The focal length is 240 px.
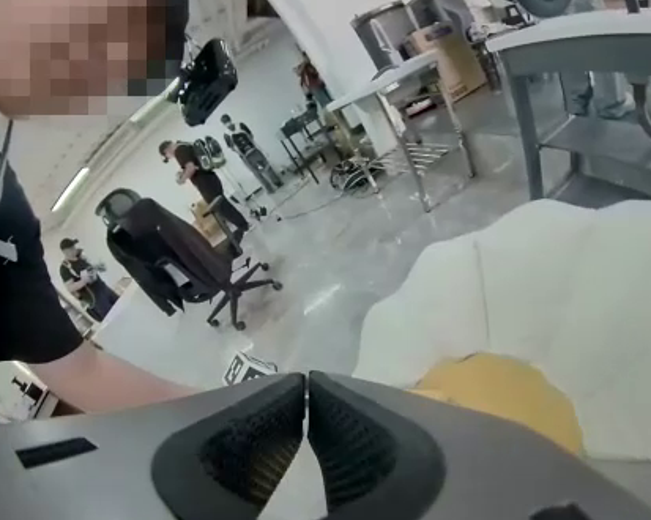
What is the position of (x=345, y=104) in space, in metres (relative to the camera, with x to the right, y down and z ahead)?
(0.149, -1.022, 1.393)

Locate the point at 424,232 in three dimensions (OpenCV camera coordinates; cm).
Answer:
(58.0, -15.7, 133.4)

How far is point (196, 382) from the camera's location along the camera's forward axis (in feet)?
4.578

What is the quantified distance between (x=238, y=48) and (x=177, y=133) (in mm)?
1900

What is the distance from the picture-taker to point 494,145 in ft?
3.708

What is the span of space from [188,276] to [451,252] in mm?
1407

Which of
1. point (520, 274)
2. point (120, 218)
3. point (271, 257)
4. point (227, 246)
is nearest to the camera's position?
point (520, 274)

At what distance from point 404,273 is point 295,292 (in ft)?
2.470

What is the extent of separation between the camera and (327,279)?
60.34 inches

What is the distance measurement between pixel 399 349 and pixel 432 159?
1278 mm

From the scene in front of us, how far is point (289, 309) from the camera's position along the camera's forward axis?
1.504 meters

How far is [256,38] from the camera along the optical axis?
3.187 meters

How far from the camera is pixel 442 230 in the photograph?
126.3 centimetres

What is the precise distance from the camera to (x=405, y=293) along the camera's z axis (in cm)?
61.4

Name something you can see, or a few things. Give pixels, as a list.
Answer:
- cushion (617, 292)

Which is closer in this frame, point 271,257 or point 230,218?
point 271,257

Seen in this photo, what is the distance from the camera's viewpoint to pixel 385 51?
4.020 ft

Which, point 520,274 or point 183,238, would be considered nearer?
point 520,274
